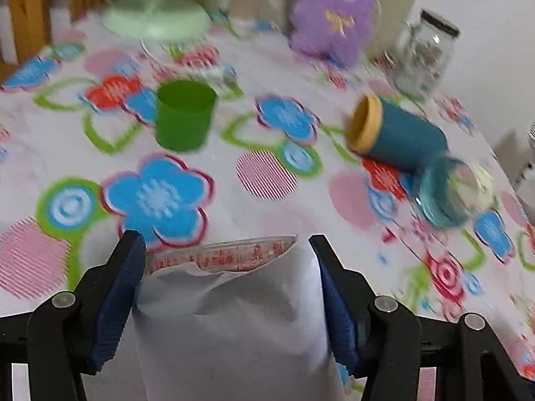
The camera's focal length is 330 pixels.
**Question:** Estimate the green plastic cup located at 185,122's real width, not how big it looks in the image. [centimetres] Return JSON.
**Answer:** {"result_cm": 4.7}

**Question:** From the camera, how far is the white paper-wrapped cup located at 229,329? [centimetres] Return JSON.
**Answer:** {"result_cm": 7.7}

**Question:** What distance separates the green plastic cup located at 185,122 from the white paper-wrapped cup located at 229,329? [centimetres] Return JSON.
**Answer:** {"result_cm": 19.8}

